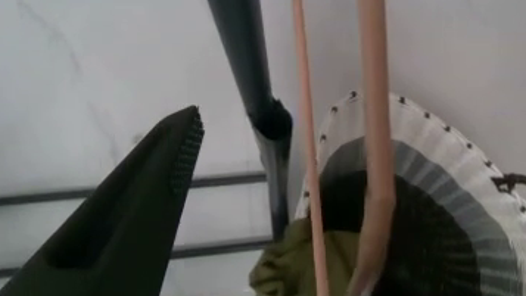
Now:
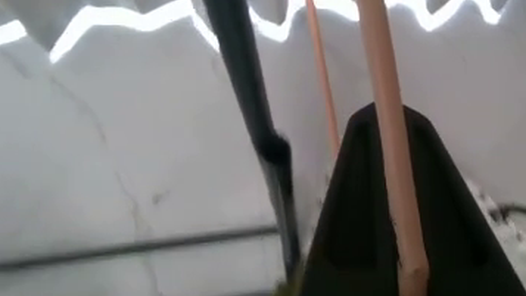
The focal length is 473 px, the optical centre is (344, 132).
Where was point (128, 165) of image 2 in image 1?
[106, 102]
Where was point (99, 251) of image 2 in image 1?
[76, 191]
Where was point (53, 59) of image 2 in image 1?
out of view
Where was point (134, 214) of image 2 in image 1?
[113, 154]
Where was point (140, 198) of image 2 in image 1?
[119, 137]
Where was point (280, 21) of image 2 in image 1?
out of view
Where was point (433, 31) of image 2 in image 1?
out of view
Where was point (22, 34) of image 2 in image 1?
out of view
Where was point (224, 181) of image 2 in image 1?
[209, 124]
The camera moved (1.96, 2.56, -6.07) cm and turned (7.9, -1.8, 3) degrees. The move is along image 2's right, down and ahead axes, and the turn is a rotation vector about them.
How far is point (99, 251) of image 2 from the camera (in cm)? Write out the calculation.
In image 1: (76, 191)
Lens distortion: small
Corrected for the turn = (76, 191) rotated by (-7.9, 1.8, -3) degrees = (93, 271)
Disparity in y = 271 − 251 = 20 px
Pixels from centre = 271 − 132 = 139 px
Depth = (focal length × move down − pixels from centre × move ahead) ÷ disparity = (473 × 2.56 − 139 × (-6.07)) ÷ 20 = (1210.88 − (-843.73)) ÷ 20 = 2054.61 ÷ 20 = 102.7 cm
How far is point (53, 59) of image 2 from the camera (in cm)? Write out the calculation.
In image 1: out of view, so can't triangulate
Depth by eye ≈ 119.0 cm
